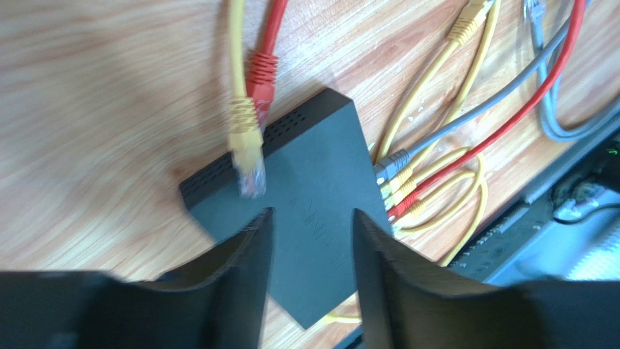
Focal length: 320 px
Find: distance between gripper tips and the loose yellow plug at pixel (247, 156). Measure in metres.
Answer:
0.042 meters
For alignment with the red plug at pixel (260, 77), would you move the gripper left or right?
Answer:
Left
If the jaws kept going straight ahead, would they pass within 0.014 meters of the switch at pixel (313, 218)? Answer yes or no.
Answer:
No
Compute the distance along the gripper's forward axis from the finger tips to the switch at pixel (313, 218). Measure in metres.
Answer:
0.022 meters
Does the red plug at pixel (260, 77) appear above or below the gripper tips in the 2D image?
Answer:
Above
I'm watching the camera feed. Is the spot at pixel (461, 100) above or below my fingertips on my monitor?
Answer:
Above
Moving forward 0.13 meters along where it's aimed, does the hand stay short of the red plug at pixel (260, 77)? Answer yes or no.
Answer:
No
